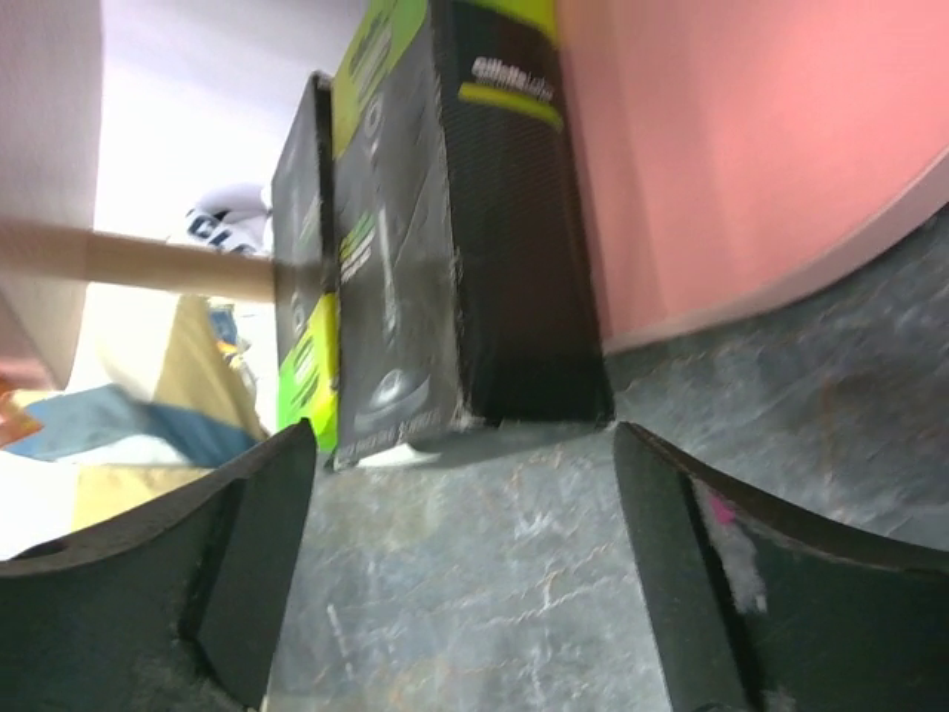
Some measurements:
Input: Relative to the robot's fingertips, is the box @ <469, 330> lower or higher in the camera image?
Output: Higher
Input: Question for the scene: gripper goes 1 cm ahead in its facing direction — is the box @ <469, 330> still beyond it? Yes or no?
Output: Yes
